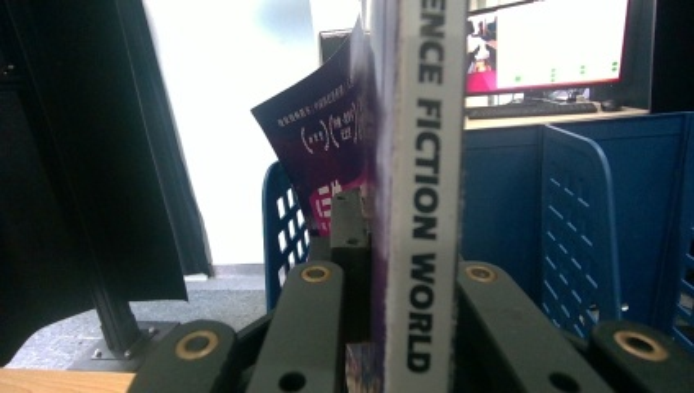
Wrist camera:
How far is the lit monitor at (549, 41) from where the picture was taken in cm? Roughly is fine.
Answer: 145
Could you check which is nearer to the camera, the spot at pixel (532, 212) or the spot at pixel (144, 184)?
Answer: spot at pixel (532, 212)
If I'm looking through this camera, how far away is the spot at pixel (513, 18) in cm? Roughly is fine.
Answer: 149
Estimate how far from the lens the spot at pixel (56, 95) is. (Unit: cm) Roughly is fine.
Answer: 121
Answer this for the image: the spot at pixel (662, 99) closer to the camera than the spot at pixel (328, 271)? Reply YES or NO.
Answer: NO
Estimate how far from the lens the spot at pixel (635, 17) is. (Unit: cm) Roughly is fine.
Answer: 128
What distance is there between the spot at pixel (328, 271) and the lit monitor at (549, 41) in cm? Roughly is fine.
Answer: 173
